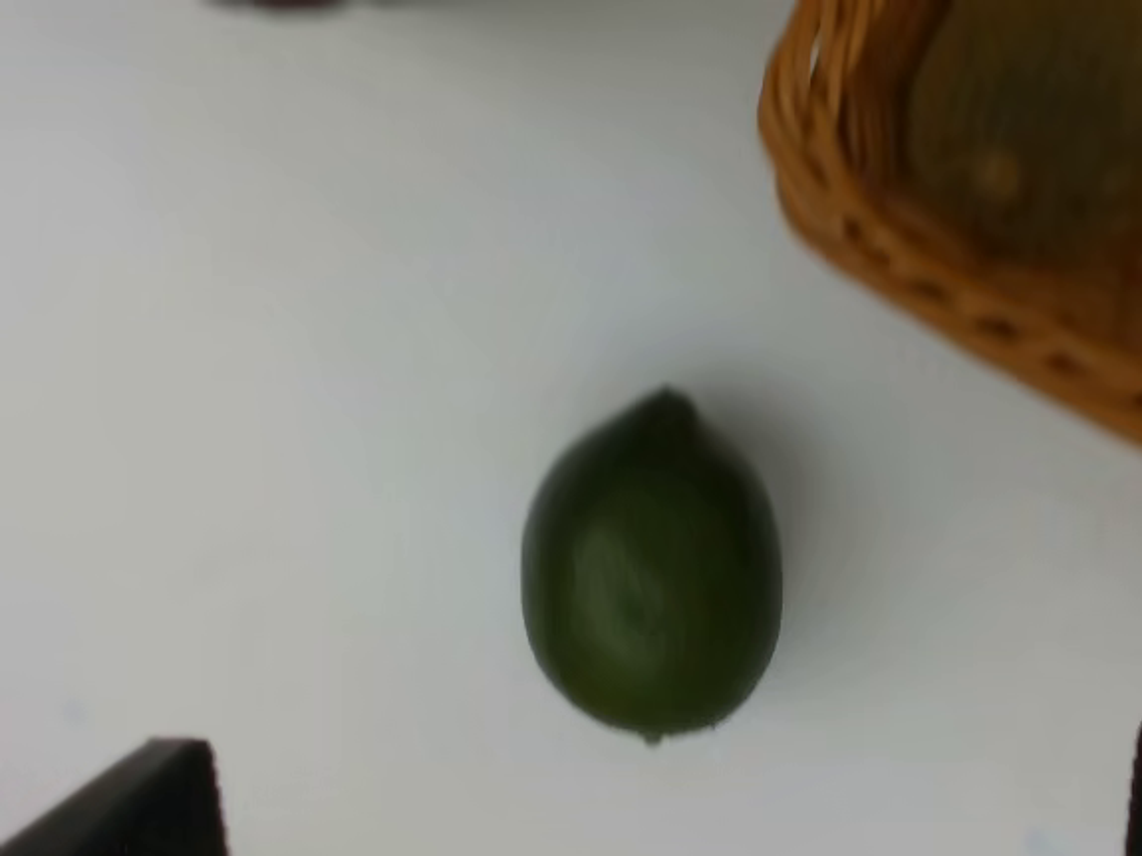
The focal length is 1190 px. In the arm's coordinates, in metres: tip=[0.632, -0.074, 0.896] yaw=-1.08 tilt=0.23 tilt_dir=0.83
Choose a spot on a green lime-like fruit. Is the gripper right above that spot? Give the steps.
Green lime-like fruit: at (654, 567)
Spot straight below the gripper: (699, 549)
Offset right in the picture ≈ -0.009 m
Offset up in the picture ≈ -0.003 m
Picture right, in the arm's axes = (cos(yaw), sin(yaw)) = (cos(-1.08), sin(-1.08)) = (0.471, -0.882)
Picture up, in the arm's axes = (-sin(yaw), cos(yaw)) = (0.882, 0.471)
Move = offset right * picture right + offset up * picture up = -0.009 * (0.471, -0.882) + (-0.003) * (0.882, 0.471) = (-0.007, 0.007) m
Goal = tip + move = (0.632, -0.074) + (-0.007, 0.007) = (0.625, -0.067) m
Distance to move = sqrt((-0.007)^2 + 0.007^2) = 0.010 m
Lined up (within 0.02 m)? 0.010 < 0.02, so yes
